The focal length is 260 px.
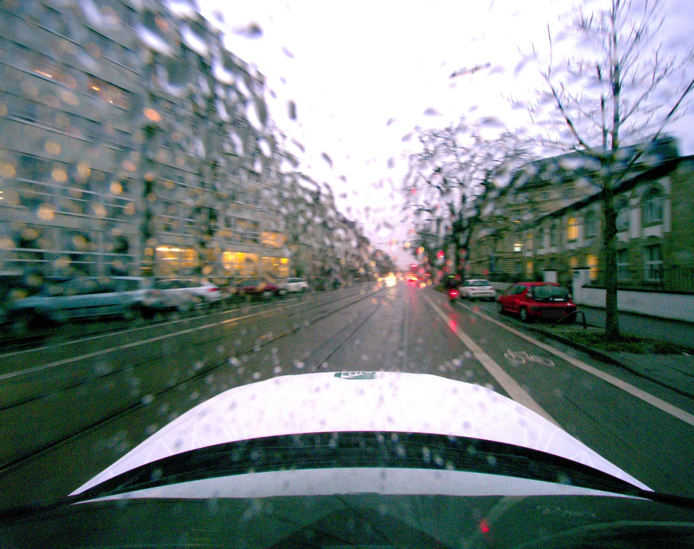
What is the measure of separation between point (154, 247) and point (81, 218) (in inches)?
239

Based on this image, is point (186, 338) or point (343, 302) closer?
point (186, 338)

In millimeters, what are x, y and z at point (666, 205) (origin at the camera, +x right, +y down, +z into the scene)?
(18548, -3932, 15298)

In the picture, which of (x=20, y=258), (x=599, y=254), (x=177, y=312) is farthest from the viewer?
(x=599, y=254)

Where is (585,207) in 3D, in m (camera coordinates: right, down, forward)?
(20.07, -5.53, 22.28)

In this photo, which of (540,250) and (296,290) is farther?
(540,250)

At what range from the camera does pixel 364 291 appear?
86.7 feet

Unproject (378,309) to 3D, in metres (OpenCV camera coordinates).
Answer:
(1.21, 1.66, 11.85)

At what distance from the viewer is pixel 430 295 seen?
2274 cm

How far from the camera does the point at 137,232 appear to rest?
1764cm

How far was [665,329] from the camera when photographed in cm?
729

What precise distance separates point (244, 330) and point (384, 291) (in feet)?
64.3

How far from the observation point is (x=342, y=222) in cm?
6878

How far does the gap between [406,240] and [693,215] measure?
57705 millimetres

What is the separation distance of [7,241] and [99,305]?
1077 cm

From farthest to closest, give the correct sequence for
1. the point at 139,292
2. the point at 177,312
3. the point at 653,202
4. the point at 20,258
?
the point at 653,202 → the point at 20,258 → the point at 177,312 → the point at 139,292

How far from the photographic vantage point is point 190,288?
1192 centimetres

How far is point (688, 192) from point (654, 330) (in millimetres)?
13519

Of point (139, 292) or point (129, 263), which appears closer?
point (139, 292)

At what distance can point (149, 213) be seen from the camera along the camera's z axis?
21.9 m

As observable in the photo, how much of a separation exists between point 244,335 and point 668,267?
2300cm

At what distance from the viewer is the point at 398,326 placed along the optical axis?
317 inches

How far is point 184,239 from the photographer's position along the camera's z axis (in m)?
23.3
